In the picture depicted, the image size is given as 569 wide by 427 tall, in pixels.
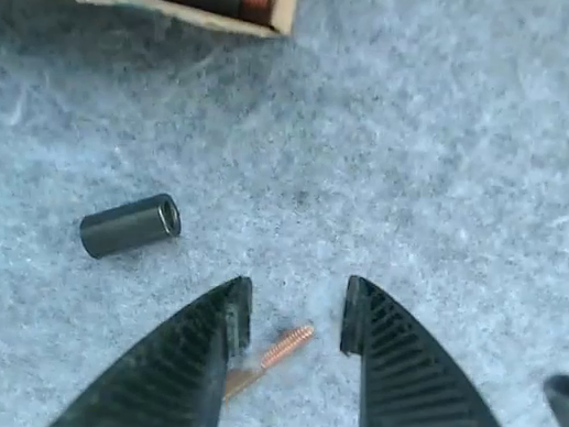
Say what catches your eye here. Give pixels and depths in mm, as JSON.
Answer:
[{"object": "loose bolt", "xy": [284, 347], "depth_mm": 209}]

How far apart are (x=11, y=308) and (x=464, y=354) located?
0.195 m

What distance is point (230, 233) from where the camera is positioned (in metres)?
0.200

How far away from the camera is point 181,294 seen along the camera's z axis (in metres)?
0.210

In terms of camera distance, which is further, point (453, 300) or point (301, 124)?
point (453, 300)

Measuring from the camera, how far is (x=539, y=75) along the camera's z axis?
175 mm

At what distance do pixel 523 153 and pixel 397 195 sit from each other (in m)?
0.048

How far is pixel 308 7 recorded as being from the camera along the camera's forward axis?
0.171 meters

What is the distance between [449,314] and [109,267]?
0.468 ft

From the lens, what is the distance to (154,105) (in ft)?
0.604

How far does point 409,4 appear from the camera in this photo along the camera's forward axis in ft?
0.556

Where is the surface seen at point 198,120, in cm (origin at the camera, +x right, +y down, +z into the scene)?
(-3.2, -3.5, 18.5)

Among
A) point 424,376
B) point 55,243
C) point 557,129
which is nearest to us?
point 424,376

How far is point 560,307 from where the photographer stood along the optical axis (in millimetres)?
205

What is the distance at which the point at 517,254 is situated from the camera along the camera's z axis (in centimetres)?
19.8

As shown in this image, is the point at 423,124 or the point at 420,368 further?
the point at 423,124

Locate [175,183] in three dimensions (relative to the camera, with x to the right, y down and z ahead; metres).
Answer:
(-0.043, -0.012, 0.194)

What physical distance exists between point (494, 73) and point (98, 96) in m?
0.144
